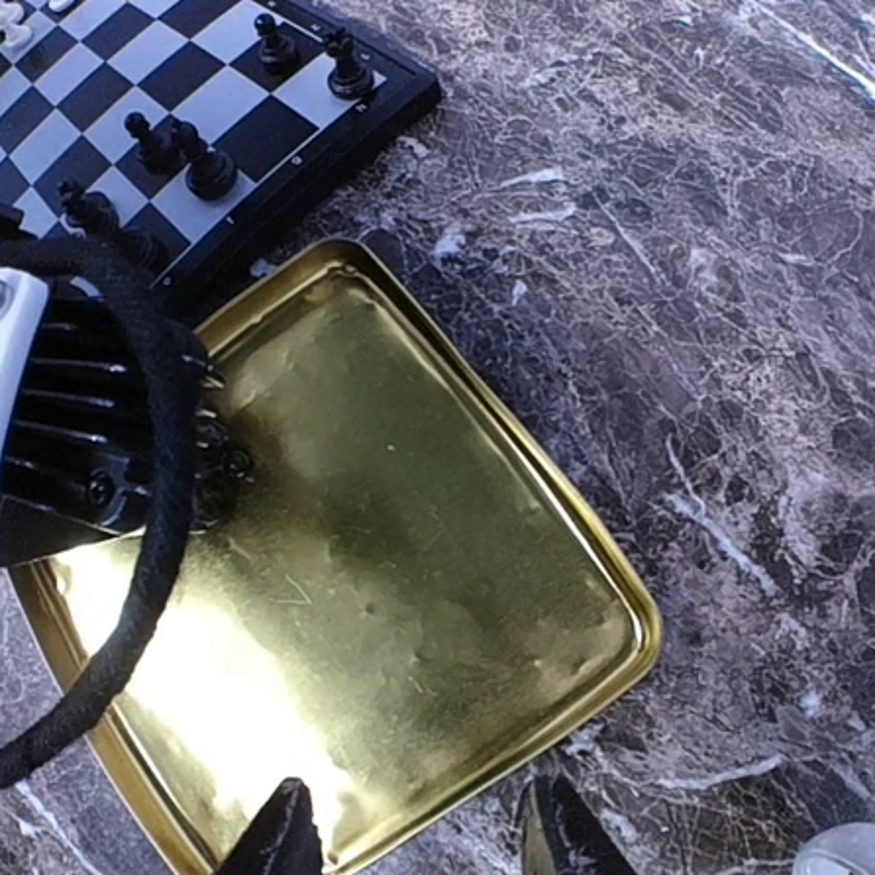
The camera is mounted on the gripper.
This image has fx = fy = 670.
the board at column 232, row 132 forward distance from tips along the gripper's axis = 7.9 inches
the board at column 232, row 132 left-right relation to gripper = Left
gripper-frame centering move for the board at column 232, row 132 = Left: 2.9 inches; up: 4.1 inches
